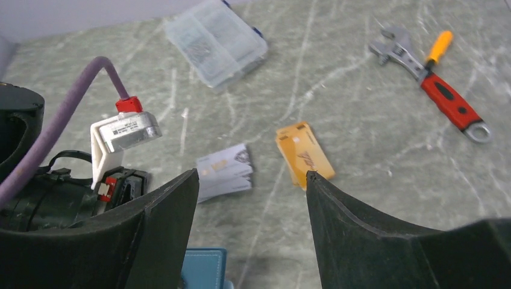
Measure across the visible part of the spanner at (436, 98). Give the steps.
Physical size ≈ 24.8 cm
Edges: (381, 33), (473, 141)
Size in pixels = √((473 - 381)² + (141 - 33)²) = 142 px
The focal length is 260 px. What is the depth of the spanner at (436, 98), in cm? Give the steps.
Depth = focal length × physical size / size in pixels = 260 × 24.8 / 142 = 45.4 cm
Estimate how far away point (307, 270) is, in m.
0.35
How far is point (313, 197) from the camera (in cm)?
12.6
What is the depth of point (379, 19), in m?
0.51
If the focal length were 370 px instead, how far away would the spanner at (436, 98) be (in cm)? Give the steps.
Depth = focal length × physical size / size in pixels = 370 × 24.8 / 142 = 64.6 cm
